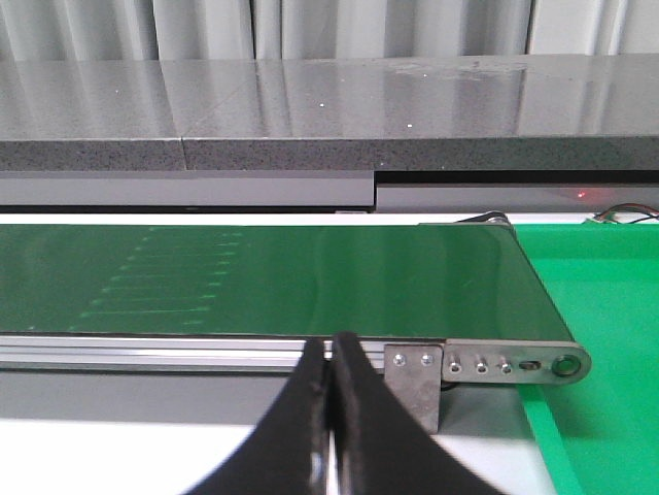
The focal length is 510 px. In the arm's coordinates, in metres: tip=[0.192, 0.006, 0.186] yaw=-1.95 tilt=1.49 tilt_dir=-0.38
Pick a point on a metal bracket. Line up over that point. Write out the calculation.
Metal bracket: pixel (413, 366)
Spot straight below the gripper: below the picture
Gap right in the picture ≈ 0.045 m
Gap up in the picture ≈ 0.145 m
Picture right, in the arm's axes = (cos(yaw), sin(yaw)) = (cos(-1.95), sin(-1.95)) = (-0.370, -0.929)
Picture up, in the arm's axes = (-sin(yaw), cos(yaw)) = (0.929, -0.370)
Move = gap right · picture right + gap up · picture up = 0.045 · (-0.370, -0.929) + 0.145 · (0.929, -0.370) = (0.118, -0.095) m
Goal = tip + move = (0.192, 0.006) + (0.118, -0.095) = (0.310, -0.089) m
Length of the move = √(0.118² + (-0.095)²) = 0.151 m
Lined up to begin with (within 0.02 m)? 0.151 ≥ 0.02, so no
